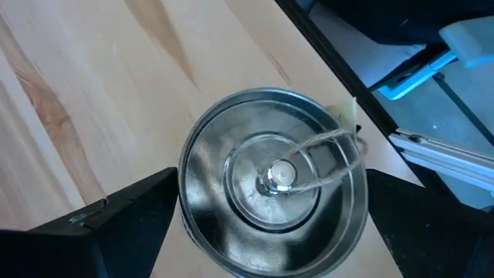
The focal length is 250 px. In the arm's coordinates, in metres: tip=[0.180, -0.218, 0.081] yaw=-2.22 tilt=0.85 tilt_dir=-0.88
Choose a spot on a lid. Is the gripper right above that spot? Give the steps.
Lid: pixel (252, 223)
Going straight down, the gripper lands at: (271, 185)
Gap right in the image: about -0.010 m
Gap up in the image: about -0.018 m
Image right, in the arm's axes = (cos(yaw), sin(yaw)) = (cos(-2.22), sin(-2.22)) = (-0.605, -0.797)
Image up, in the arm's axes = (-sin(yaw), cos(yaw)) = (0.797, -0.605)
Move = gap right * image right + gap up * image up = -0.010 * (-0.605, -0.797) + (-0.018) * (0.797, -0.605) = (-0.008, 0.019) m
Target = tip + move = (0.180, -0.218) + (-0.008, 0.019) = (0.172, -0.199) m
Distance to move = sqrt((-0.008)^2 + 0.019^2) = 0.021 m
Lined up (within 0.02 m)? 0.021 >= 0.02, so no
